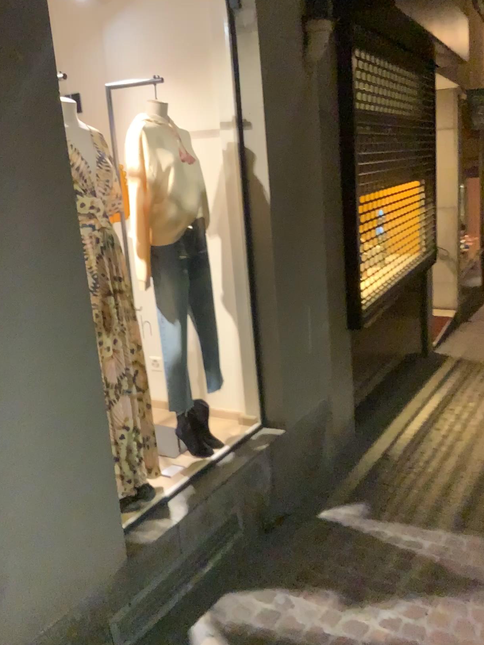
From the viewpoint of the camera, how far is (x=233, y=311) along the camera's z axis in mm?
3353

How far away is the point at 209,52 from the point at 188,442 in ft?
6.13

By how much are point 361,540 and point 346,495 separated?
0.49 meters

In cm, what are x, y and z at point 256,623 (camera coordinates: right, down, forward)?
(6, 115, 242)

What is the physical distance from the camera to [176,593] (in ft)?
8.47

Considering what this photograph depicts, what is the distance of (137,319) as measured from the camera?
274 centimetres

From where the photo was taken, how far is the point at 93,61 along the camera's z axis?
3.44m

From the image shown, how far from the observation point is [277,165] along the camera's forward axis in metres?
3.14

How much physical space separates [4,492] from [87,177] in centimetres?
119

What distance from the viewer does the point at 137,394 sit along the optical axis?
8.70 feet

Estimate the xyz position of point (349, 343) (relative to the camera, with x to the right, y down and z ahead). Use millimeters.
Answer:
(713, 142, 4233)

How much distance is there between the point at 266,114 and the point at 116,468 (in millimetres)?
1730

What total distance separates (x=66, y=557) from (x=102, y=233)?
3.91 ft

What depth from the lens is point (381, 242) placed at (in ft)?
15.4

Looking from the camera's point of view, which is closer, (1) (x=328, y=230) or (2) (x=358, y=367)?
(1) (x=328, y=230)

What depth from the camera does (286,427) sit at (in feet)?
11.1

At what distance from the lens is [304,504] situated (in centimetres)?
343

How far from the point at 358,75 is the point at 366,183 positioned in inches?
26.7

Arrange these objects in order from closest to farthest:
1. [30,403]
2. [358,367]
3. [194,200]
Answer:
[30,403] < [194,200] < [358,367]

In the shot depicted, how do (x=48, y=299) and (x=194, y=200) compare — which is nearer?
(x=48, y=299)

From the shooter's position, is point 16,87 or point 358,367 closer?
point 16,87

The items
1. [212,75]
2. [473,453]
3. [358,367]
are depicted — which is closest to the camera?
[212,75]

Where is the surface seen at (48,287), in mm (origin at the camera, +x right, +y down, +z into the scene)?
(-580, -106, 1921)
